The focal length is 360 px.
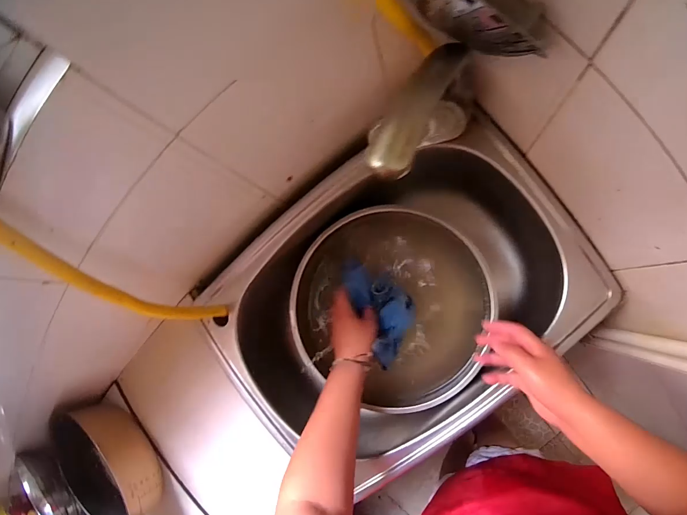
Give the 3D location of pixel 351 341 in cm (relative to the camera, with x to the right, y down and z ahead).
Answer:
(0.9, 11.2, 47.0)

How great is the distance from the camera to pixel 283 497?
0.307m

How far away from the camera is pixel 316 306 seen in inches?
21.74

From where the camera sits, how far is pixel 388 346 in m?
0.503

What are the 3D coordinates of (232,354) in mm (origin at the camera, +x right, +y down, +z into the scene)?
(-170, 138, 499)

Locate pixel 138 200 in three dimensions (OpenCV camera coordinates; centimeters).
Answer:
(-30.2, -8.0, 44.8)

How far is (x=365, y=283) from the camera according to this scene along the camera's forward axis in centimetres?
54.1

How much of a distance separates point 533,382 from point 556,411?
0.137ft

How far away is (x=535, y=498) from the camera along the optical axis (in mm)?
408

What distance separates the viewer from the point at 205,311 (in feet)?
1.667

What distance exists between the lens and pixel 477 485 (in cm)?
50.6

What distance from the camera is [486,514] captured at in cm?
42.2

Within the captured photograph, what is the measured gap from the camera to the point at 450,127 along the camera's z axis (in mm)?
366
